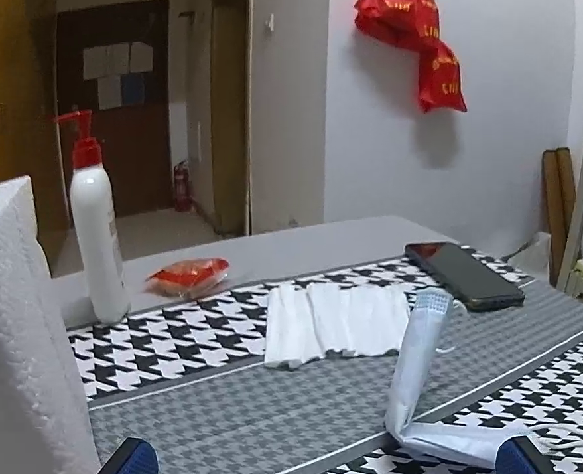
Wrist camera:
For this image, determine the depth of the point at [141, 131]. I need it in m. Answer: It's roughly 3.539 m from the lens.
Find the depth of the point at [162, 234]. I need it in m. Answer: Looks like 3.116 m.
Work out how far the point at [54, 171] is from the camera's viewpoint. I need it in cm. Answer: That's 300.5 cm.
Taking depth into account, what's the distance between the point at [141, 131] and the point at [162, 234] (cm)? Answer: ~112.9 cm
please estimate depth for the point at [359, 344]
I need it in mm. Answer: It's 313 mm away.
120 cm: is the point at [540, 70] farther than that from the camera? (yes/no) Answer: yes
